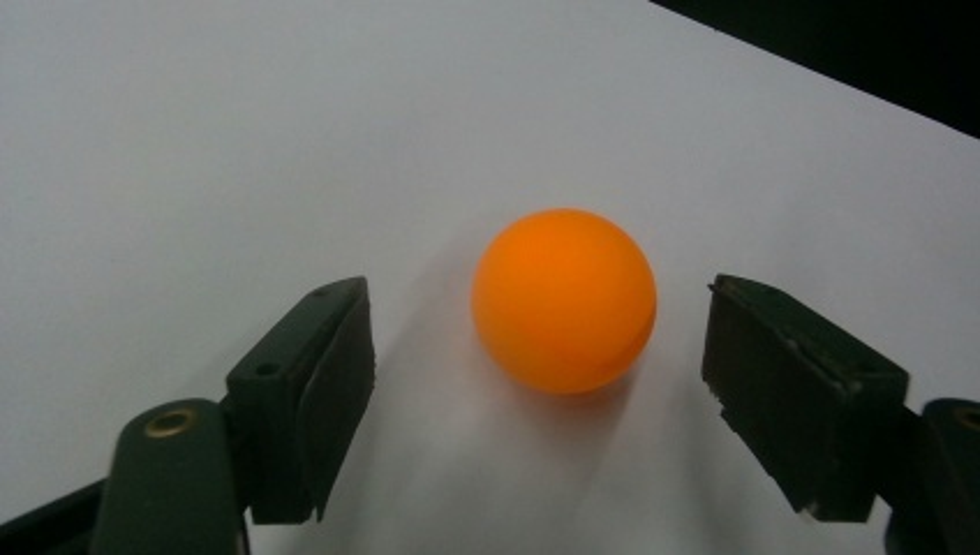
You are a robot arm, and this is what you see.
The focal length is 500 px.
Input: Give an estimate of the distance between the white table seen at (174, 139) and the small orange plastic ball seen at (565, 299). [m]
Output: 0.128 m
Input: need width of the small orange plastic ball
[m]
Output: 0.037 m
